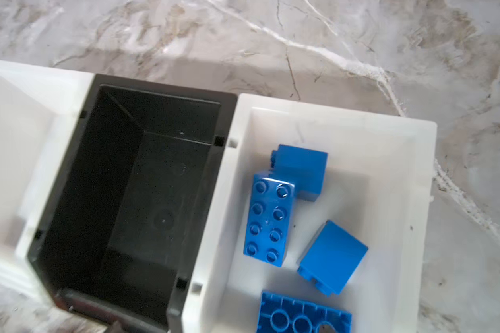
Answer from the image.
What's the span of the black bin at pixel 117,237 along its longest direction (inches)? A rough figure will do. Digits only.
7

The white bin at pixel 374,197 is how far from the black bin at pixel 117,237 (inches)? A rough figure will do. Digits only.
9

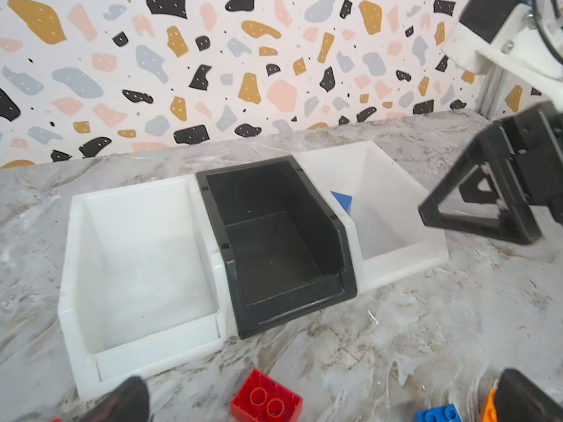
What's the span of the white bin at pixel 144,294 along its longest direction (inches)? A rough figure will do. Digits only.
7

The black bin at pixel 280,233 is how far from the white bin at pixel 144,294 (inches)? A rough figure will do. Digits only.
6

